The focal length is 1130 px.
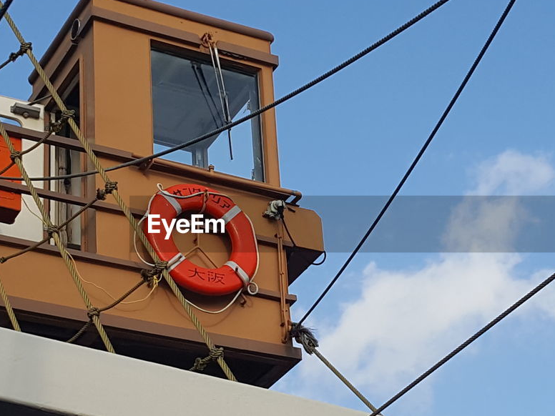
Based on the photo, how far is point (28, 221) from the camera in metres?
8.08

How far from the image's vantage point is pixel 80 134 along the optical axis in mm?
7047

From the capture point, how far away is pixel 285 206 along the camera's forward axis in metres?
8.17

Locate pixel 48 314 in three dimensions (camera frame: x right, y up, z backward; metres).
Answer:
(-1.40, -0.65, -6.92)

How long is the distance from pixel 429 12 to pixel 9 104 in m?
4.83

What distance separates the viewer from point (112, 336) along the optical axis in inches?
283

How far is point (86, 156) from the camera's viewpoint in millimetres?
8095

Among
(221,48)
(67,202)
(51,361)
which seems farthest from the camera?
(221,48)

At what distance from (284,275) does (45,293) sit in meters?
1.77

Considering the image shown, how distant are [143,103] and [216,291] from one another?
1574 mm

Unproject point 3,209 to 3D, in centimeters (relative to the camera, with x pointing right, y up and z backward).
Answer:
(-169, -1, -694)

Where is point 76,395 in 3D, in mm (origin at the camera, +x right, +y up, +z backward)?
(-781, -728, -4366)

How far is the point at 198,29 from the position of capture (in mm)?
8608

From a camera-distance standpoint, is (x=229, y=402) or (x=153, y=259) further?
(x=153, y=259)

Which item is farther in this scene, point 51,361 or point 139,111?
point 139,111

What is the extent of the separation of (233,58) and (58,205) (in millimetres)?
1738

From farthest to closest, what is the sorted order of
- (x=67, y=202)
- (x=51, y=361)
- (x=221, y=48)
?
1. (x=221, y=48)
2. (x=67, y=202)
3. (x=51, y=361)

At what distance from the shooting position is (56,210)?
8.42 meters

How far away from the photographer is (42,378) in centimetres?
435

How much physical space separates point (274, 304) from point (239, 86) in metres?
1.83

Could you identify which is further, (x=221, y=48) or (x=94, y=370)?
(x=221, y=48)

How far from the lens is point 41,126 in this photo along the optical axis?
863 centimetres

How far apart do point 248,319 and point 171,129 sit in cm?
159
